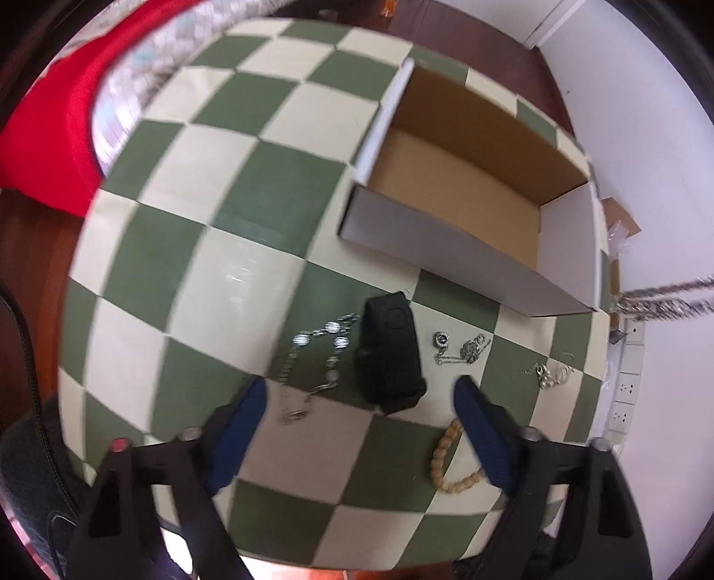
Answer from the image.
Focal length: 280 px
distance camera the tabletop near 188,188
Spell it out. sixteen centimetres
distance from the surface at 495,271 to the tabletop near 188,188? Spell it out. twenty-one centimetres
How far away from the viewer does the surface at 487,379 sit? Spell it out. eighteen centimetres
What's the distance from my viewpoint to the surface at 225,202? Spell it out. sixteen centimetres
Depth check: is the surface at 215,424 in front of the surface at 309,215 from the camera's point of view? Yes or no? yes
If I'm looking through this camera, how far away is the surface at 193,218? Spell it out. fifteen centimetres
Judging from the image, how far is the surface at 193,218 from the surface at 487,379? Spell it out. twenty-four centimetres
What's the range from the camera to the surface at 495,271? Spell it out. fourteen centimetres
